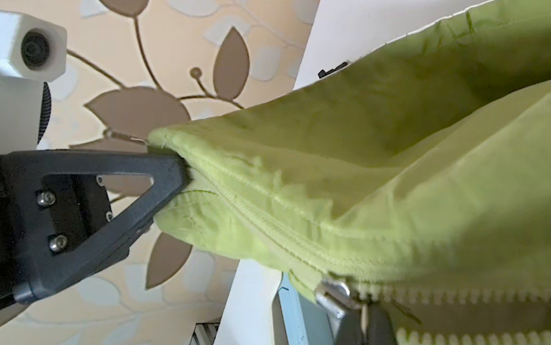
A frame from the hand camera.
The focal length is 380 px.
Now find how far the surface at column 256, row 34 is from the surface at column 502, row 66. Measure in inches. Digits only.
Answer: 18.9
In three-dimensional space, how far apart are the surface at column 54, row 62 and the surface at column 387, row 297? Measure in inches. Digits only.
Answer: 9.0
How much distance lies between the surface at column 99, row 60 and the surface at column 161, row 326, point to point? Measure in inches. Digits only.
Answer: 15.7
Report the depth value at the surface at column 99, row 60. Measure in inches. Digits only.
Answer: 22.7
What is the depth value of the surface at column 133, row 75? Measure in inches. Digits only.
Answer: 23.4
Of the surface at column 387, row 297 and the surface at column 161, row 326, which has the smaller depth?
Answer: surface at column 387, row 297
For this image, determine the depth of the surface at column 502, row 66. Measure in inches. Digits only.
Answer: 9.1
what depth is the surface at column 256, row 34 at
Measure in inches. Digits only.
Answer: 25.4
